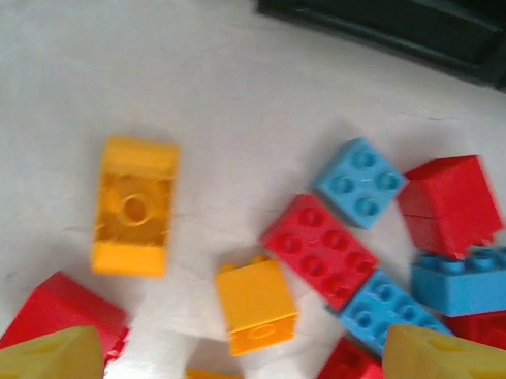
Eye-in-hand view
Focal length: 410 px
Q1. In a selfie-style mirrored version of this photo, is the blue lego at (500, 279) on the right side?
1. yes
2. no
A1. 2

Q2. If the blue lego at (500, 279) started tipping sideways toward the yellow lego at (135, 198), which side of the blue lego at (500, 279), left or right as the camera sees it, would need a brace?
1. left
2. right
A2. 1

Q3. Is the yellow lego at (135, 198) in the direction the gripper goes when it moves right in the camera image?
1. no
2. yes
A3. 1

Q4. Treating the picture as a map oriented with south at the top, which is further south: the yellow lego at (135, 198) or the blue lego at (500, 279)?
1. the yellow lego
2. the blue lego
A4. 1

